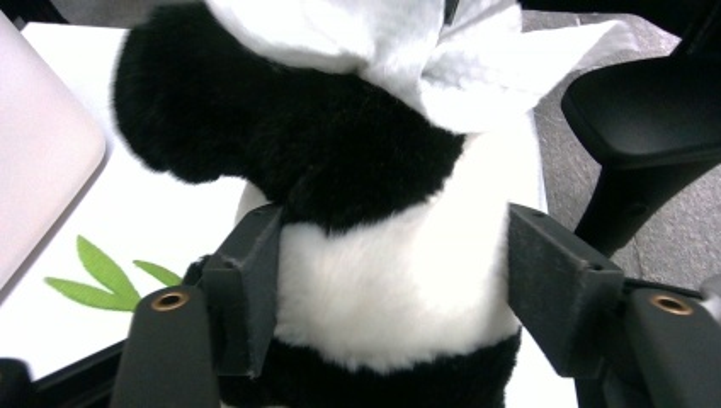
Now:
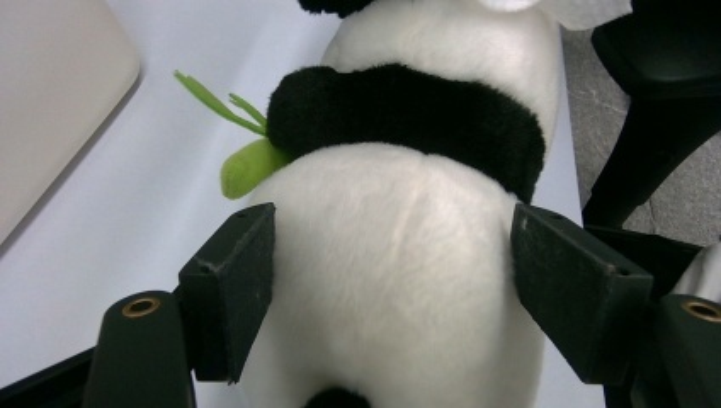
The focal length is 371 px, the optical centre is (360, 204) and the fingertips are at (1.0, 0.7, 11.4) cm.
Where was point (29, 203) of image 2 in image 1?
out of view
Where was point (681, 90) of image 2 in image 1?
[648, 164]
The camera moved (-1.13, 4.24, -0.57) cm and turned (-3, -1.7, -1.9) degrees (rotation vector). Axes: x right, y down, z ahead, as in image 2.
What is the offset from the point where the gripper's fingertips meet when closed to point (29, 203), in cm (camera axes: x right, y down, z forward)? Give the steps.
In image 1: out of view, so can't triangulate
Depth by eye ≈ 23.8 cm
Right of the camera ≈ -21.5 cm
Down from the camera ≈ -0.1 cm
Offset = (right, down, depth) - fingertips = (-21.5, -0.1, 23.8) - (1.0, 0.7, 11.4) = (-22.5, -0.8, 12.4) cm
Between the fingers? no
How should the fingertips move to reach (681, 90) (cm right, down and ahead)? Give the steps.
In image 1: (648, 164)
Lens distortion: small
With the camera's turn undone = (648, 164) rotated by (3, 1.7, 1.9) degrees = (670, 153)
Parallax in y = 153 - 90 = 63 px
Pixels from centre = 153 - 204 = -51 px
Depth = (focal length × move down - pixels from centre × move ahead) / parallax = (371 × 4.24 - (-51) × (-0.57)) / 63 = (1573.04 - 29.07) / 63 = 1543.97 / 63 = 24.5 cm
Right of the camera ≈ 21.4 cm
Down from the camera ≈ -7.6 cm
Offset = (right, down, depth) - fingertips = (21.4, -7.6, 24.5) - (1.0, 0.7, 11.4) = (20.4, -8.3, 13.1) cm
Between the fingers? no
